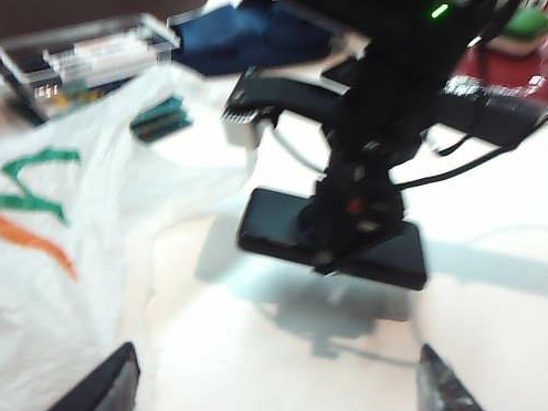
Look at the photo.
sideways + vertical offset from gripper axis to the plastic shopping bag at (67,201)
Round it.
12 centimetres to the left / 6 centimetres down
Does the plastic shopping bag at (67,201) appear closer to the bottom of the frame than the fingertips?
no
